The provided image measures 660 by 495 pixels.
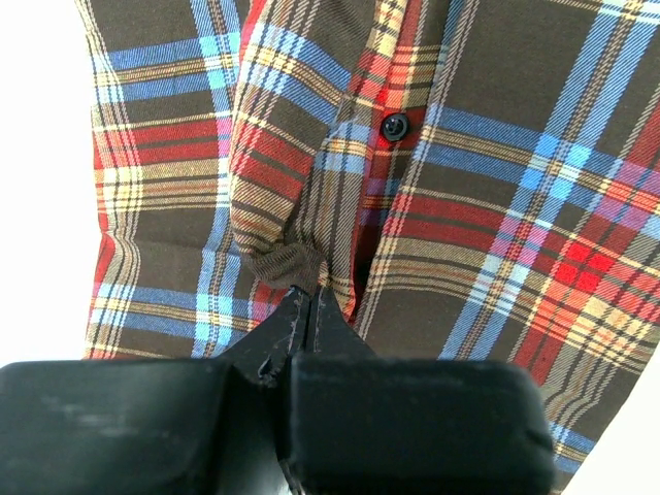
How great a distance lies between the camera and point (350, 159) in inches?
6.16

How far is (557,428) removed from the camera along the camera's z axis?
0.620 feet

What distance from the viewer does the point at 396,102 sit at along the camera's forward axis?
16.7 centimetres

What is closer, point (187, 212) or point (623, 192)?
point (623, 192)

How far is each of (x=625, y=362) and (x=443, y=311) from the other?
79 millimetres

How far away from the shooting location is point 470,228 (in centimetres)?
16.6

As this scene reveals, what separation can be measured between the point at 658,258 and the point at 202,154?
7.73 inches

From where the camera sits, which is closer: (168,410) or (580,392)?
(168,410)

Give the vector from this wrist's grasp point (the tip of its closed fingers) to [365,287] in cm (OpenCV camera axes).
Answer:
(2.1, -0.1, 2.4)

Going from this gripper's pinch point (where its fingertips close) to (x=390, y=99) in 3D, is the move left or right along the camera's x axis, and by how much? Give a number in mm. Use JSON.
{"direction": "right", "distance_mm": 31}

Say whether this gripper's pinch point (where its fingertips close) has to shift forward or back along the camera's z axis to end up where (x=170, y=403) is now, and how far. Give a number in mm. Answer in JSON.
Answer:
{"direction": "back", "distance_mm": 117}

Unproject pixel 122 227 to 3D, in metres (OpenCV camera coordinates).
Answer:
(-0.109, -0.013, 0.211)

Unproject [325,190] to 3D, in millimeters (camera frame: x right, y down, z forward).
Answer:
(-2, -24, 157)

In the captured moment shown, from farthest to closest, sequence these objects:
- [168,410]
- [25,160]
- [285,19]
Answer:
1. [25,160]
2. [285,19]
3. [168,410]

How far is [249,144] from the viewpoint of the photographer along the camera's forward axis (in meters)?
0.14

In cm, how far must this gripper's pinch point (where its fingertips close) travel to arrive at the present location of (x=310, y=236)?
2.5

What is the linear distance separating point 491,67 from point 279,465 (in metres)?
0.14

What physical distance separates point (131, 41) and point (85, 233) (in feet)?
0.39

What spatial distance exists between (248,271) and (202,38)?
103 millimetres

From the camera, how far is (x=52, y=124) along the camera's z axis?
0.741ft

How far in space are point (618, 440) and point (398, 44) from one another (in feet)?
0.70

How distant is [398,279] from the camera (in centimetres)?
17.0

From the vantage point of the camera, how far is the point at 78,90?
21.6cm

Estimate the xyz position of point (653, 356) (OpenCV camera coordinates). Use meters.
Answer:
(0.150, 0.049, 0.185)

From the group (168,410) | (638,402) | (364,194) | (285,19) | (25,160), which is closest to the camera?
(168,410)

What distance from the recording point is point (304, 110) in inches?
5.66
